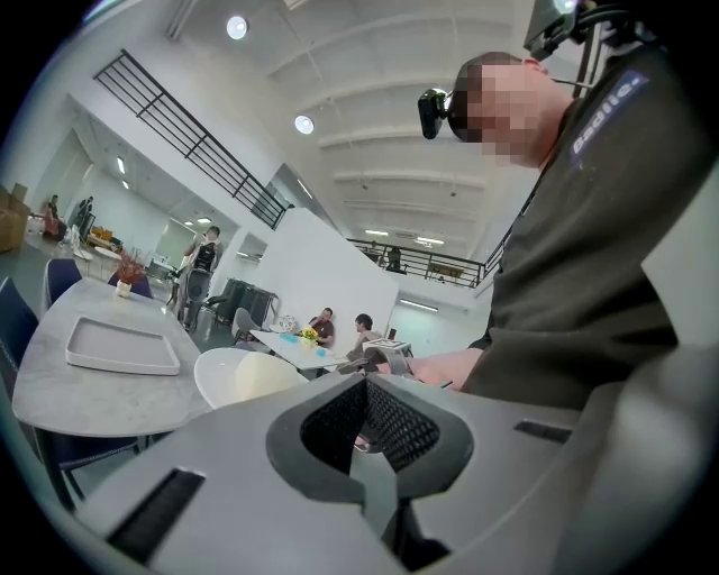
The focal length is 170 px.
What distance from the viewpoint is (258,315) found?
118.13 inches

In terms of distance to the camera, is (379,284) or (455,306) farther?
(455,306)

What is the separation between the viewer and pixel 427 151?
141.36 inches

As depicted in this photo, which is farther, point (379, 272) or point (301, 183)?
point (301, 183)

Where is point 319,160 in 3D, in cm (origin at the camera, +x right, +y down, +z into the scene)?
(-144.4, -440.6, 485.4)

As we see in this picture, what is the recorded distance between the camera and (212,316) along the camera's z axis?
112.99 inches

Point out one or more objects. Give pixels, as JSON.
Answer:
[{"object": "table", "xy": [56, 394]}, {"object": "plate", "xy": [242, 376]}]

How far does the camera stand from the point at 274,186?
14.169 feet

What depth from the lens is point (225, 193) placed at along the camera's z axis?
9.878 feet

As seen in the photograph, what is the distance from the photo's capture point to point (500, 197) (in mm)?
3228

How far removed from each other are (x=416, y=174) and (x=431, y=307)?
154.94 inches

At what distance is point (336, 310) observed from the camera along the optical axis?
3.099m

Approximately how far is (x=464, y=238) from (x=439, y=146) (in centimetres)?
351.2

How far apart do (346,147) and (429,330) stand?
19.894 ft

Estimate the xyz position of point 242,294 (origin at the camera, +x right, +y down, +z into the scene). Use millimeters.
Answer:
(-2458, 114, 3052)

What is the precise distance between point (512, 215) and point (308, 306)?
503.8cm

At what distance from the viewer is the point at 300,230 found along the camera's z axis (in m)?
3.967
